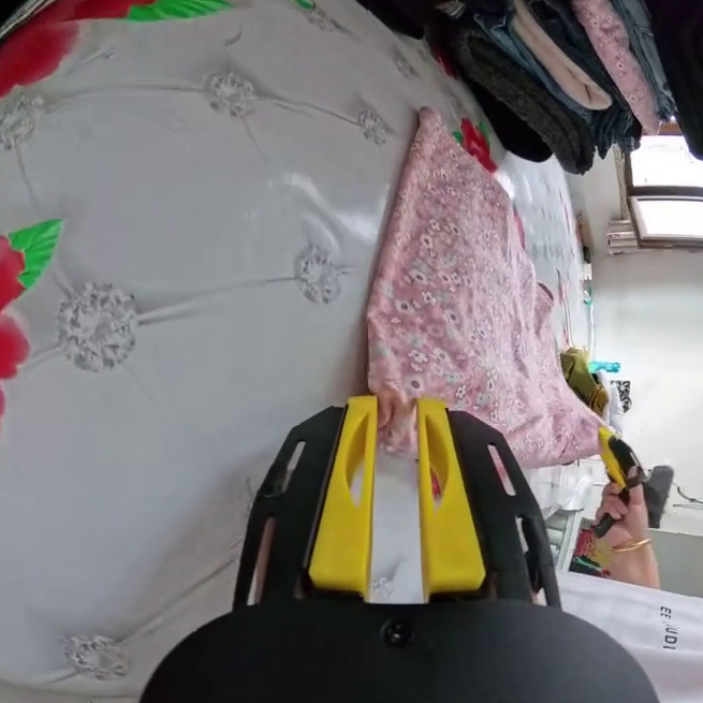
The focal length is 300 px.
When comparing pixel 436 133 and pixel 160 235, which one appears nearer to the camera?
pixel 160 235

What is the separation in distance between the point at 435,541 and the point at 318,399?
130mm

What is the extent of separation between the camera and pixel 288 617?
0.141ft

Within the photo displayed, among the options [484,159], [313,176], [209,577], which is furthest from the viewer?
[484,159]

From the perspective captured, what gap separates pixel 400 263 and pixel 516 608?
224mm

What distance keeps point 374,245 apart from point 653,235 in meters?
2.217

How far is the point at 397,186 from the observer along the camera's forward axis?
0.250m

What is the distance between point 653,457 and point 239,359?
2.475 metres

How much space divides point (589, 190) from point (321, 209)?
7.266ft

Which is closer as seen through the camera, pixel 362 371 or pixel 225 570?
pixel 225 570

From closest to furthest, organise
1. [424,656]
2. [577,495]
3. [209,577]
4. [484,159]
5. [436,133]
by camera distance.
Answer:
[424,656] < [209,577] < [436,133] < [484,159] < [577,495]

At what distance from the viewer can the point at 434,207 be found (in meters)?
0.259

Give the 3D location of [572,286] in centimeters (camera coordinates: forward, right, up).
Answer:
(115.9, 100.6, 34.7)

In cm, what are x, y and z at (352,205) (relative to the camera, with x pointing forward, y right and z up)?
(21.4, -0.2, 10.8)

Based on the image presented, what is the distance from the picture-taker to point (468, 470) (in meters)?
0.079

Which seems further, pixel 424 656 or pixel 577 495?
pixel 577 495

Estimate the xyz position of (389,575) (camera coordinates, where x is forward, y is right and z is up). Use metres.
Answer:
(0.202, 0.025, -0.182)

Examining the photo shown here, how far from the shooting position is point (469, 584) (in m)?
0.049

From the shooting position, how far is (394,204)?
0.247 meters

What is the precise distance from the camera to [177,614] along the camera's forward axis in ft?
0.335

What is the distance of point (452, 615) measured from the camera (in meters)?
0.040

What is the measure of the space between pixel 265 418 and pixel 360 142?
0.220 meters

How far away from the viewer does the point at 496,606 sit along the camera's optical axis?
39 millimetres
